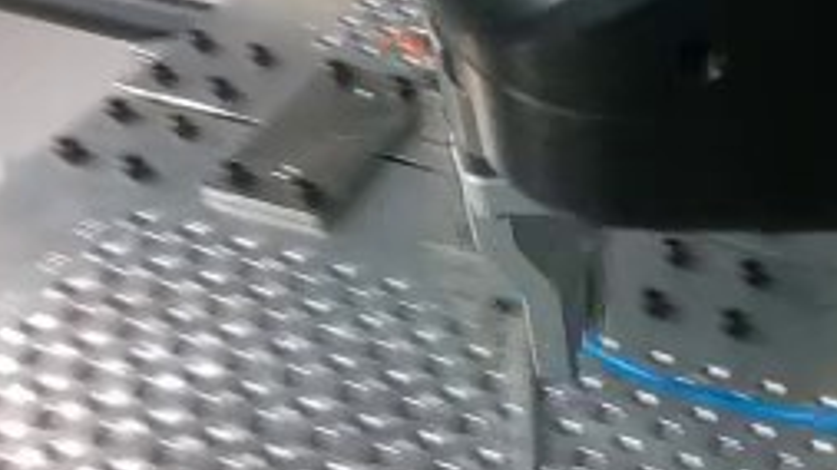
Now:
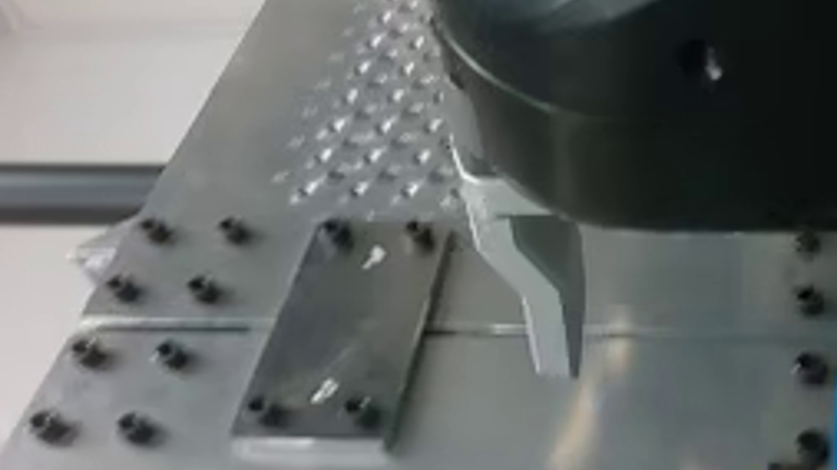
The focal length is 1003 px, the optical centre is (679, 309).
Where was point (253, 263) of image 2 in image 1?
[266, 78]
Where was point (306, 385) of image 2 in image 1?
[273, 164]
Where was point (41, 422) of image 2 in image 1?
[67, 143]
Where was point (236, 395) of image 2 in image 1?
[218, 160]
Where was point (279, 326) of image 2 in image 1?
[269, 123]
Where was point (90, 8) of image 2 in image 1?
out of view
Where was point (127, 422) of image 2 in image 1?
[130, 160]
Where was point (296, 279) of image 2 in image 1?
[294, 95]
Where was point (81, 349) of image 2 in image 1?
[113, 104]
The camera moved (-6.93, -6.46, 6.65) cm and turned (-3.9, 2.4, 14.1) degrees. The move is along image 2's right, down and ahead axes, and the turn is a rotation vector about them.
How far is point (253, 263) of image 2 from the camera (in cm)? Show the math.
Match in image 1: (266, 78)
Lens distortion: small
With the camera's turn undone = (266, 78) rotated by (3.9, -2.4, -14.1) degrees = (155, 118)
Shift in y = 118 - 263 = -145 px
Pixels from centre = 118 - 309 = -191 px
Depth = (focal length · move down - pixels from centre · move ahead) / shift = (1003 · (-6.46) - (-191) · 6.65) / (-145) = (-6479.38 - (-1270.15)) / (-145) = -5209.23 / (-145) = 35.9 cm
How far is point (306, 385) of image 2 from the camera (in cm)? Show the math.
Match in image 1: (273, 164)
Lens distortion: small
With the camera's turn undone = (273, 164) rotated by (3.9, -2.4, -14.1) degrees = (187, 203)
Shift in y = 203 - 385 = -182 px
Pixels from centre = 203 - 309 = -106 px
Depth = (focal length · move down - pixels from centre · move ahead) / shift = (1003 · (-6.46) - (-106) · 6.65) / (-182) = (-6479.38 - (-704.9)) / (-182) = -5774.48 / (-182) = 31.7 cm
